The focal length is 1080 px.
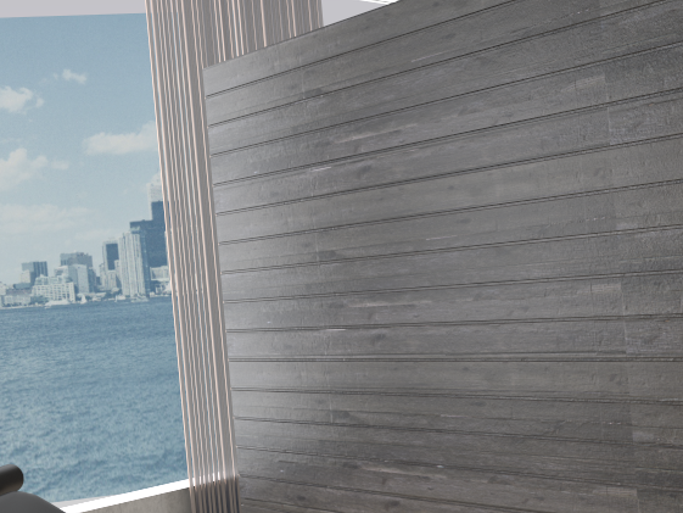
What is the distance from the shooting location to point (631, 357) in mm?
3197

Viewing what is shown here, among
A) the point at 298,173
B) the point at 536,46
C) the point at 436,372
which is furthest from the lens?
the point at 298,173

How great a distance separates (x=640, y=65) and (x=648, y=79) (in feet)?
0.16

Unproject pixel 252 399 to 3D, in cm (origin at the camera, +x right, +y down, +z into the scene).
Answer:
(-38, 60, 455)

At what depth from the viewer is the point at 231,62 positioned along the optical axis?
4536 mm

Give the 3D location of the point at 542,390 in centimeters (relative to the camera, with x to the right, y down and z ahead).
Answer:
(64, 43, 344)

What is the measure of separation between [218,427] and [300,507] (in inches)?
36.6

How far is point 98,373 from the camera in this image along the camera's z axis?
108 ft

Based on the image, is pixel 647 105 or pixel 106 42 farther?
pixel 106 42

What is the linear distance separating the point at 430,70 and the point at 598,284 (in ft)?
3.20

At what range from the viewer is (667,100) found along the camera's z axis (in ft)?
10.1

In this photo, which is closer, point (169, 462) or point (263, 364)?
point (263, 364)

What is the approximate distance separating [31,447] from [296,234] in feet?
99.0

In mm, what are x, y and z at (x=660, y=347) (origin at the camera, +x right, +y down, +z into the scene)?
(924, 265, 3126)

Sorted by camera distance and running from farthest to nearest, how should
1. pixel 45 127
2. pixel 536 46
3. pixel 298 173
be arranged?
1. pixel 45 127
2. pixel 298 173
3. pixel 536 46

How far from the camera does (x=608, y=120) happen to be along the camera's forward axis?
3223 mm

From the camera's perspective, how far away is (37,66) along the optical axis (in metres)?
32.9

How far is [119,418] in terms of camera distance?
33.0 meters

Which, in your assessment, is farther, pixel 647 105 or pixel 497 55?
pixel 497 55

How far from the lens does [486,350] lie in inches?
142

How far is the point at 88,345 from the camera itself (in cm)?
3289

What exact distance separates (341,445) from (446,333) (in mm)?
727

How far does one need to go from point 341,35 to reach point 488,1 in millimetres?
697
